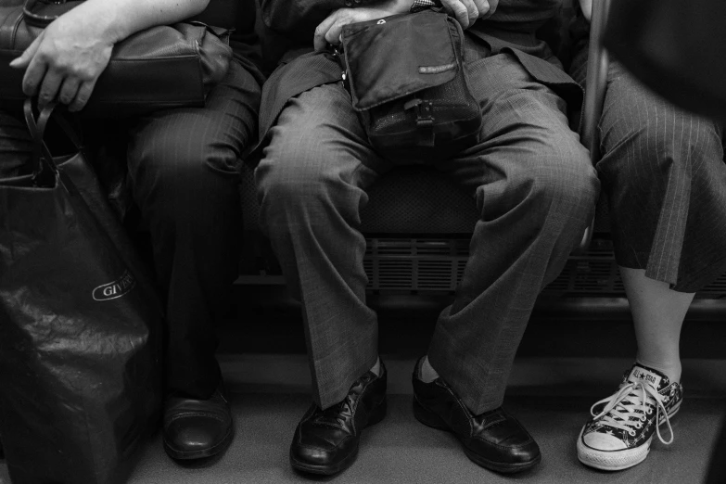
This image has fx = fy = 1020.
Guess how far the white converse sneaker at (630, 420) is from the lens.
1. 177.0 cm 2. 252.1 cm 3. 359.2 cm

1.

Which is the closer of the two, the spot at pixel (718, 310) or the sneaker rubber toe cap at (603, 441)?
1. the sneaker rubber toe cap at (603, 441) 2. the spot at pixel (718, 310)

1.

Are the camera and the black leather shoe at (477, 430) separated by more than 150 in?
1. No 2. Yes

1.

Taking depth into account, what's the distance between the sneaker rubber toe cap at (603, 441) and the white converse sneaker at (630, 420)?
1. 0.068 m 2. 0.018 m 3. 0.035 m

1.

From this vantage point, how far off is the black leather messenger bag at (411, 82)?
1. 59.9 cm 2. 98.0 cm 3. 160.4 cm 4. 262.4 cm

3.

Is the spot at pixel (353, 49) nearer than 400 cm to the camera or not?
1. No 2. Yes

2.

